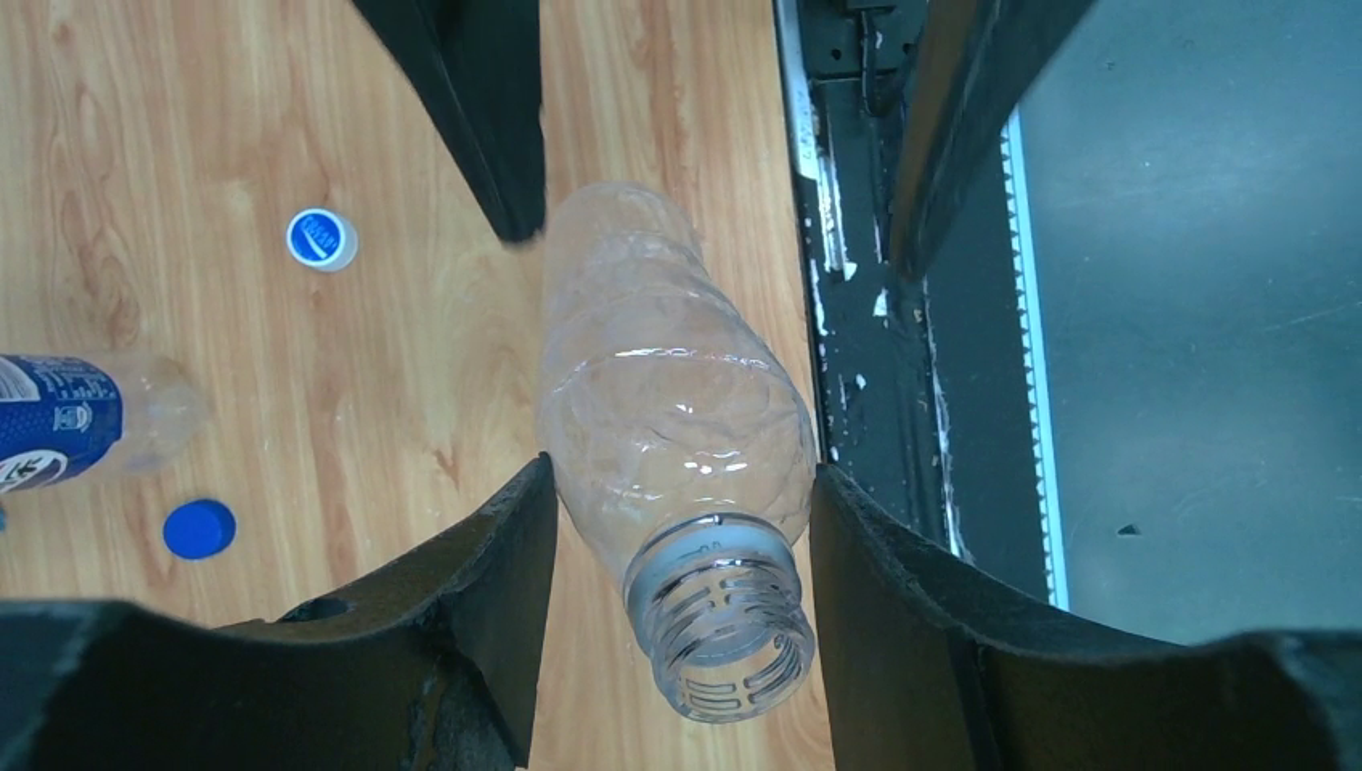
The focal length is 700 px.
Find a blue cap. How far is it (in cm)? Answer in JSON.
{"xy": [201, 522], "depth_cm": 35.3}
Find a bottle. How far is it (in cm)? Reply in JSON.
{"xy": [673, 416], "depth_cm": 13.5}
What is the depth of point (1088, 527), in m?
0.401
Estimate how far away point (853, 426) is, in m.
0.390
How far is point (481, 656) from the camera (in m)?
0.084
